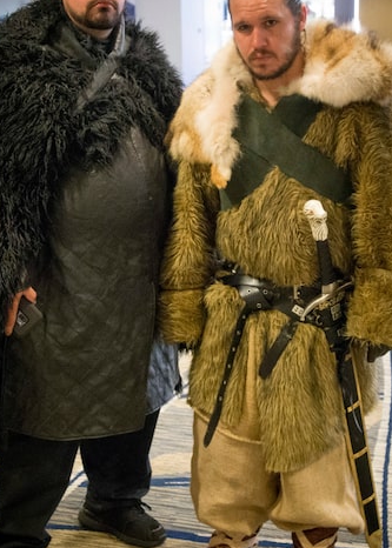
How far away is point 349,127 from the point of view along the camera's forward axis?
182 cm

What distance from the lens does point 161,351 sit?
221 cm

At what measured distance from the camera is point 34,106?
1843 mm

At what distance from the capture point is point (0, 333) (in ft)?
6.34

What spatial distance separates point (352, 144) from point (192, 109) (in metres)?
0.37

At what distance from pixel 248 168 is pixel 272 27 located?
0.97 ft

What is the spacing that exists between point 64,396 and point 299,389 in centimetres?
54

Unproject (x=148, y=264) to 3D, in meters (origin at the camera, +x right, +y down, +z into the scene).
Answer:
(-0.11, -0.02, 2.01)

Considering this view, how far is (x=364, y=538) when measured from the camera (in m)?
2.39

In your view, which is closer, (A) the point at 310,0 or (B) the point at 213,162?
(B) the point at 213,162

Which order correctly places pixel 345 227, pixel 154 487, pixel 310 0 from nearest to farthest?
pixel 345 227
pixel 154 487
pixel 310 0

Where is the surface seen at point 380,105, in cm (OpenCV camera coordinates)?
(38, -35, 182)

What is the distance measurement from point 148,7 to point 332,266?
12614 mm

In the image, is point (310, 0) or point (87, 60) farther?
point (310, 0)

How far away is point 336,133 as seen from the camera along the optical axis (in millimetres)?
1841

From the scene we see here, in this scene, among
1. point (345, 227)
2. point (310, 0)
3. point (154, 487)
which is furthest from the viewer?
point (310, 0)

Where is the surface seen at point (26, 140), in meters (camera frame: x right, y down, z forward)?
(-0.36, -0.28, 1.83)

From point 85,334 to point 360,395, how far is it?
650 millimetres

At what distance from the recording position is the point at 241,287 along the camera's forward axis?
1.95 metres

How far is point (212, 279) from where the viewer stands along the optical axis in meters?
2.06

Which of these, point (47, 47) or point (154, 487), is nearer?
point (47, 47)

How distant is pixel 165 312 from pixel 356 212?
0.50m

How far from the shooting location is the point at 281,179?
186 cm
